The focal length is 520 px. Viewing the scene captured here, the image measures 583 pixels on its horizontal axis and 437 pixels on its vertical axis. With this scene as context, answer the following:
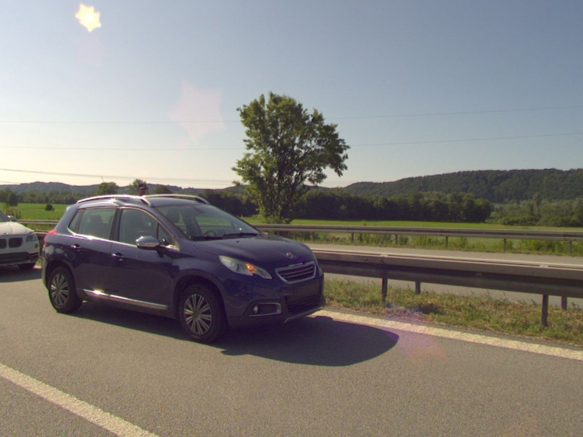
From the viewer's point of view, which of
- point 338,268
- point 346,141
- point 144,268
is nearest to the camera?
point 144,268

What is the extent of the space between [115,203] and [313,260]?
2.66 metres

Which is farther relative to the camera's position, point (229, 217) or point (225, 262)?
point (229, 217)

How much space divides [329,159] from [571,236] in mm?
14031

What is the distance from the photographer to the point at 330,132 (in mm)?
31400

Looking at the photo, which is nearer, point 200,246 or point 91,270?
point 200,246

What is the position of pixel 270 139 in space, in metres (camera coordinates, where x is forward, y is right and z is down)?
(33.99, -1.40, -5.05)

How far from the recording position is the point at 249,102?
2978 cm

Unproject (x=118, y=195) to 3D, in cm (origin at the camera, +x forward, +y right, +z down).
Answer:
(659, -225, -29)

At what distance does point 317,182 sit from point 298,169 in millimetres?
1616

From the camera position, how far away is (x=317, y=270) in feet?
19.6

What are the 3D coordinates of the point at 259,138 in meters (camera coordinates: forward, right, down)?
(30.05, -1.87, -4.49)

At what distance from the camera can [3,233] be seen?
10232 millimetres

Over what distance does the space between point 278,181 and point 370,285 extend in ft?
69.5

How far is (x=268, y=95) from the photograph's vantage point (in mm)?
31145

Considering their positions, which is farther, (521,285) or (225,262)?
(521,285)

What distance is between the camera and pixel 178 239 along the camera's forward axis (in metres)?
5.61

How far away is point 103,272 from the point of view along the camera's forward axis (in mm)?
6177

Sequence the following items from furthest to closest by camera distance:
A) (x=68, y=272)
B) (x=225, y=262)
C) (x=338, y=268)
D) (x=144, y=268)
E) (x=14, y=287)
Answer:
(x=14, y=287)
(x=338, y=268)
(x=68, y=272)
(x=144, y=268)
(x=225, y=262)

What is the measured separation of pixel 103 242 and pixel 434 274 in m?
4.11

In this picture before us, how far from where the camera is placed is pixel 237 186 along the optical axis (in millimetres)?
30910

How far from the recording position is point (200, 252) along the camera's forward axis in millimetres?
5426

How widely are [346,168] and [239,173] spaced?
20.0 ft
